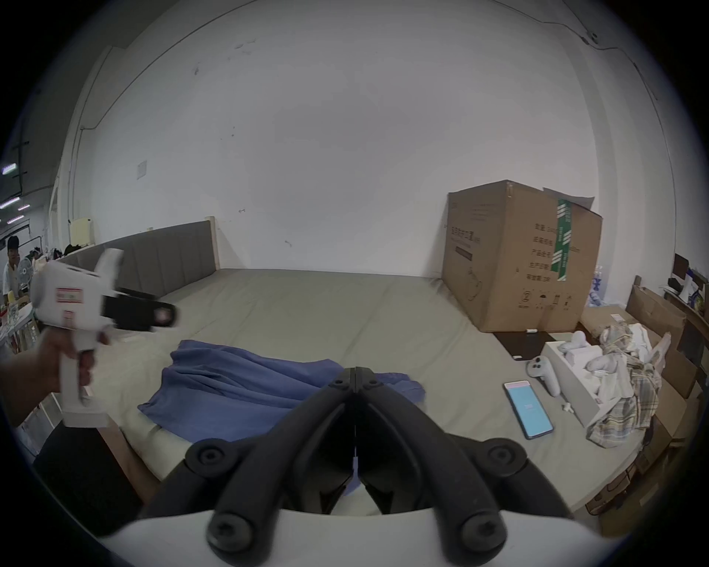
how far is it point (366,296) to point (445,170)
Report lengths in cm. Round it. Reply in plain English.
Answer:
The distance separating point (366,296) and point (445,170) is roughly 83 cm.
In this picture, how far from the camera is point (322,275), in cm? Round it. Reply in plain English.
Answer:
From the viewpoint of this photo, point (322,275) is 117 cm away.
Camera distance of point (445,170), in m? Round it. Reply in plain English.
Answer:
Looking through the camera, point (445,170) is about 1.00 m away.
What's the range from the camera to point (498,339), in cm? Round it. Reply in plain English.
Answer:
The distance from the camera to point (498,339) is 57 cm.
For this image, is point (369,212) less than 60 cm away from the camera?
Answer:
no
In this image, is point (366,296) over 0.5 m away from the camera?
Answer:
yes
